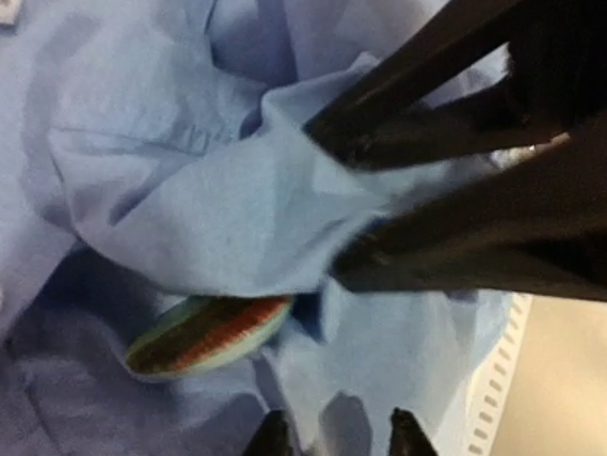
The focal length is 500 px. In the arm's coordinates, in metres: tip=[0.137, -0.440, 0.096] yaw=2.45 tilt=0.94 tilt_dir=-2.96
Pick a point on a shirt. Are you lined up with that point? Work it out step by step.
Shirt: at (102, 159)
Spot straight below the gripper: (239, 400)
Error right in the picture ≈ -0.043 m
Error up in the picture ≈ 0.057 m
Picture right, in the arm's axes = (cos(yaw), sin(yaw)) = (cos(2.45), sin(2.45)) = (-0.770, 0.638)
Picture up, in the arm's axes = (-sin(yaw), cos(yaw)) = (-0.638, -0.770)
Move = error right * picture right + error up * picture up = -0.043 * (-0.770, 0.638) + 0.057 * (-0.638, -0.770) = (-0.003, -0.071) m
Goal = tip + move = (0.137, -0.440) + (-0.003, -0.071) = (0.134, -0.511) m
Length of the move = sqrt((-0.003)^2 + (-0.071)^2) = 0.071 m
Lined up (within 0.02 m)? 0.071 >= 0.02, so no
